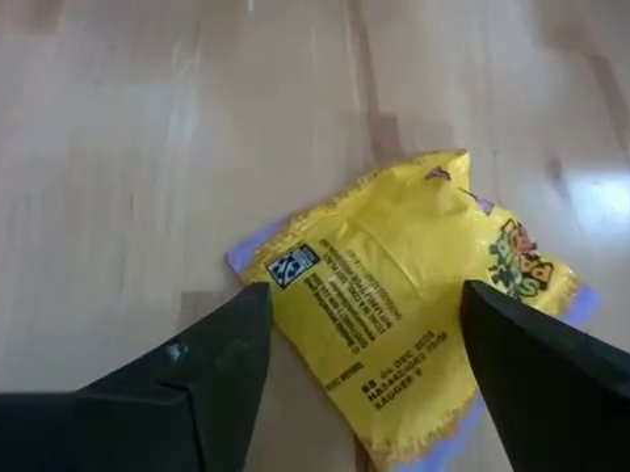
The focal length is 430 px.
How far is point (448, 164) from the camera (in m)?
0.124
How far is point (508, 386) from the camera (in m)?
0.085
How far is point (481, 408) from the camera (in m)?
0.117
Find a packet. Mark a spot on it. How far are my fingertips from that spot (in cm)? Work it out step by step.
Where the fingertips would meet: pixel (376, 307), depth ≈ 10.9 cm
Packet: pixel (366, 264), depth ≈ 10.8 cm
Forward = object depth − fingertip depth = 10.8 − 10.9 = -0.1 cm
Right of the fingertips ≈ -0.2 cm
Down from the fingertips ≈ -1.1 cm
Distance = √(forward² + right² + down²) = √((-0.1)² + (-0.2)² + (-1.1)²) = 1.1 cm
